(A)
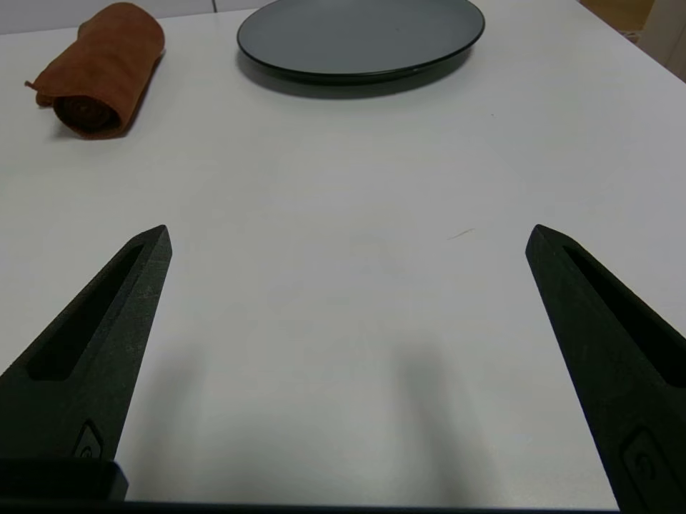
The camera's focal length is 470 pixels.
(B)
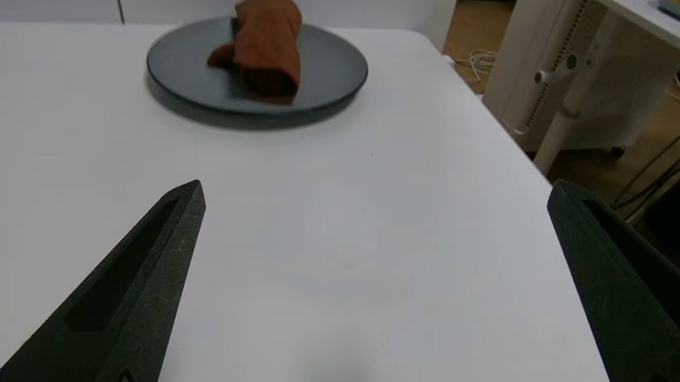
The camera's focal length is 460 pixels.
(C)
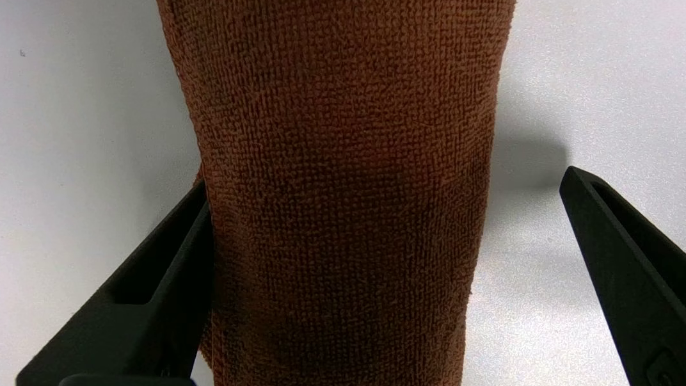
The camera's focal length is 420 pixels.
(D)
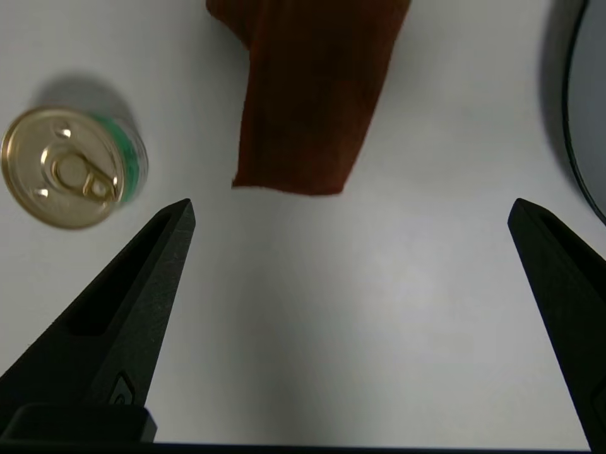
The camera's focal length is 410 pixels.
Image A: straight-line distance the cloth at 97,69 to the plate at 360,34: 25 cm
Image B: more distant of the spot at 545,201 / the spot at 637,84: The spot at 637,84
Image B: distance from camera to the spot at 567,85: 157 cm
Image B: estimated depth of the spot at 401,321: 26 cm
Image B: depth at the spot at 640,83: 154 cm
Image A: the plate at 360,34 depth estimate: 47 cm
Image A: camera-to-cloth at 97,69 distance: 34 cm
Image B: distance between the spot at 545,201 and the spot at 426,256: 14 cm
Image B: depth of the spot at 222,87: 45 cm
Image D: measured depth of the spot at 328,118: 21 cm
